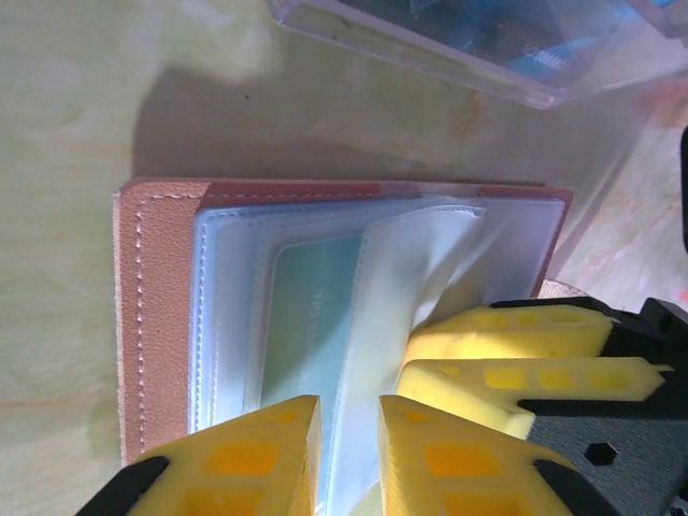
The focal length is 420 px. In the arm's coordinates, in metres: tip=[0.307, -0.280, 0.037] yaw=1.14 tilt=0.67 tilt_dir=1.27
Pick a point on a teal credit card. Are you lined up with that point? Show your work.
Teal credit card: at (306, 311)
Where the gripper would land if lowered straight down: (311, 355)
Gap right in the image ≈ 0.000 m
Gap up in the image ≈ 0.013 m
Image right, in the arm's axes = (cos(yaw), sin(yaw)) = (cos(1.14), sin(1.14)) = (0.418, 0.909)
Image up, in the arm's axes = (-sin(yaw), cos(yaw)) = (-0.909, 0.418)
Move = gap right × image right + gap up × image up = 0.000 × (0.418, 0.909) + 0.013 × (-0.909, 0.418) = (-0.012, 0.005) m
Goal = tip + move = (0.307, -0.280) + (-0.012, 0.005) = (0.295, -0.275) m
Distance to move = √((-0.012)² + 0.005²) = 0.013 m
Lined up (within 0.02 m)? 0.013 < 0.02, so yes
